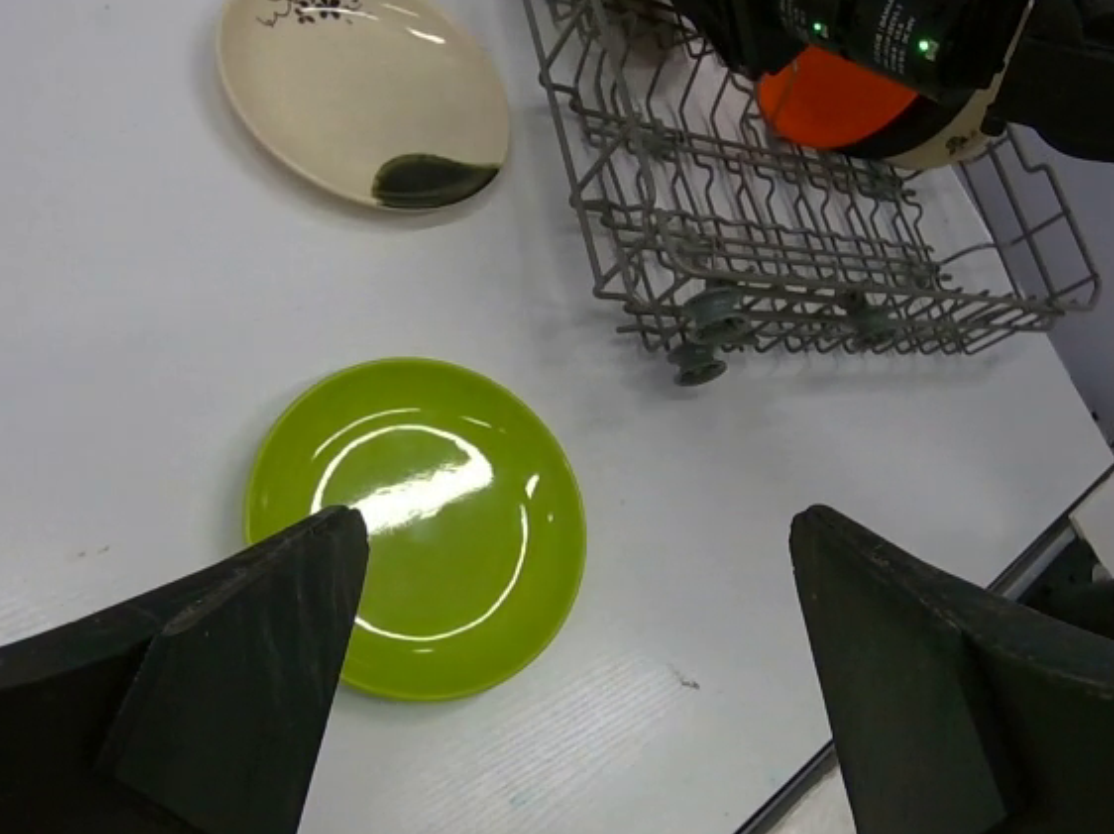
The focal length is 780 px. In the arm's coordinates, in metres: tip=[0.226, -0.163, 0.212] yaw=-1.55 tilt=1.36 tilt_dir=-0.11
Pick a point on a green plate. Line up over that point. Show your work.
Green plate: at (458, 480)
Where the gripper would land: (345, 656)
Offset right in the image ≈ 0.040 m
Offset up in the image ≈ 0.080 m
Image right, in the arm's axes = (cos(yaw), sin(yaw)) = (cos(-1.55), sin(-1.55)) = (0.021, -1.000)
Image up, in the arm's axes = (-sin(yaw), cos(yaw)) = (1.000, 0.021)
Move = offset right * image right + offset up * image up = 0.040 * (0.021, -1.000) + 0.080 * (1.000, 0.021) = (0.081, -0.038) m
Target = tip + move = (0.226, -0.163) + (0.081, -0.038) = (0.307, -0.201) m
Distance to move = sqrt(0.081^2 + (-0.038)^2) = 0.089 m
Already lined up (within 0.02 m)? 0.089 >= 0.02, so no
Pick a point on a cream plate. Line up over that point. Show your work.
Cream plate: at (357, 84)
Where the gripper would land: (345, 656)
Offset right in the image ≈ -0.034 m
Offset up in the image ≈ 0.288 m
Image right, in the arm's axes = (cos(yaw), sin(yaw)) = (cos(-1.55), sin(-1.55)) = (0.021, -1.000)
Image up, in the arm's axes = (-sin(yaw), cos(yaw)) = (1.000, 0.021)
Move = offset right * image right + offset up * image up = -0.034 * (0.021, -1.000) + 0.288 * (1.000, 0.021) = (0.287, 0.040) m
Target = tip + move = (0.226, -0.163) + (0.287, 0.040) = (0.513, -0.123) m
Distance to move = sqrt(0.287^2 + 0.040^2) = 0.290 m
Already lined up (within 0.02 m)? 0.290 >= 0.02, so no
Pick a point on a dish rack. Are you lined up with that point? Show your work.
Dish rack: at (736, 238)
Where the gripper would land: (345, 656)
Offset right in the image ≈ 0.215 m
Offset up in the image ≈ 0.281 m
Image right, in the arm's axes = (cos(yaw), sin(yaw)) = (cos(-1.55), sin(-1.55)) = (0.021, -1.000)
Image up, in the arm's axes = (-sin(yaw), cos(yaw)) = (1.000, 0.021)
Move = offset right * image right + offset up * image up = 0.215 * (0.021, -1.000) + 0.281 * (1.000, 0.021) = (0.286, -0.209) m
Target = tip + move = (0.226, -0.163) + (0.286, -0.209) = (0.512, -0.372) m
Distance to move = sqrt(0.286^2 + (-0.209)^2) = 0.354 m
Lined up (within 0.02 m)? 0.354 >= 0.02, so no
